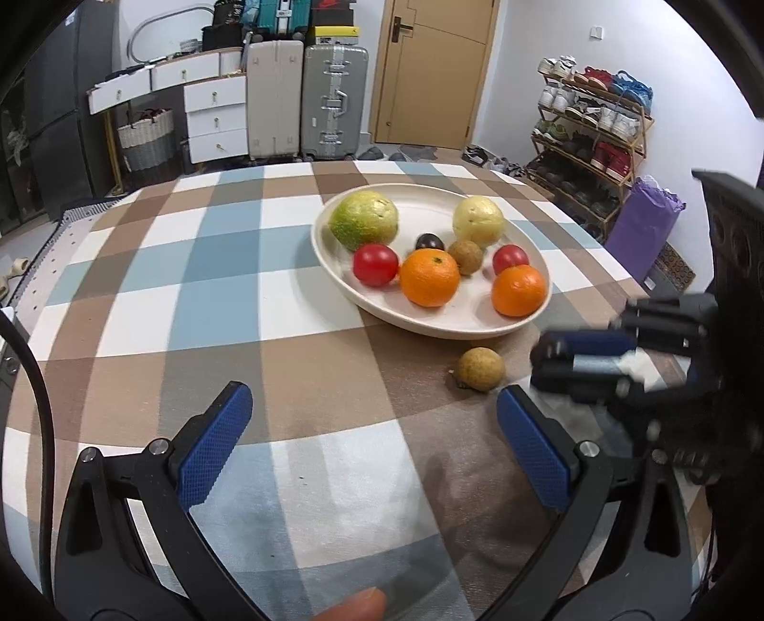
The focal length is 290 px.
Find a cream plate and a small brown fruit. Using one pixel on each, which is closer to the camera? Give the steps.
Cream plate: pixel (425, 210), depth ≈ 29.8 cm
Small brown fruit: pixel (468, 255), depth ≈ 21.3 cm
Compare the depths: 21.3 < 29.8
Closer to the camera: small brown fruit
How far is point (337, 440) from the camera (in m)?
0.133
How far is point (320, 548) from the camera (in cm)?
9.2
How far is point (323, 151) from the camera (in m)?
1.520
